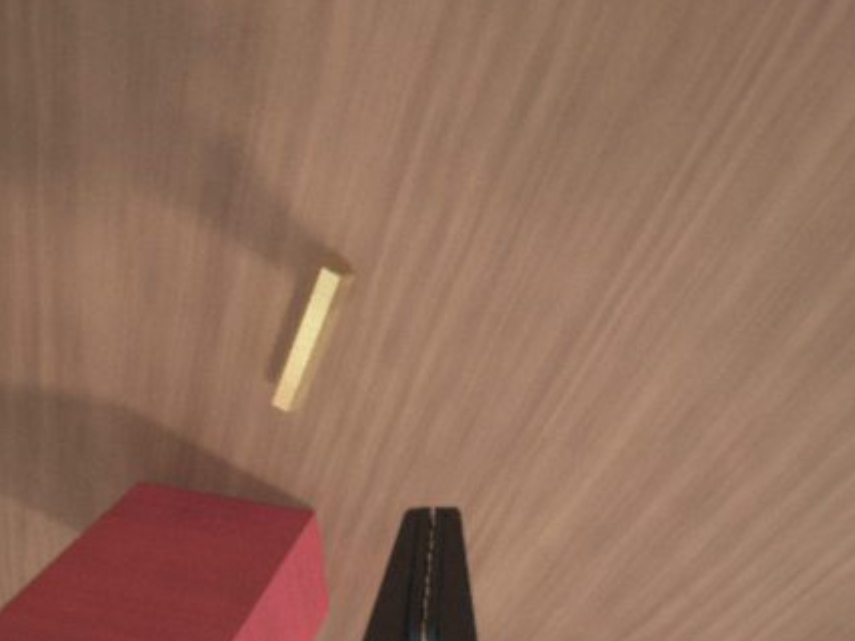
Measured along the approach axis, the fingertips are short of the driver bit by 5.4 cm.
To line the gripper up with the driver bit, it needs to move 3.4 cm to the left.
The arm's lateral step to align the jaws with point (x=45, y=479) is 15.3 cm to the left.
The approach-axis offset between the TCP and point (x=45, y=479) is 8.3 cm.
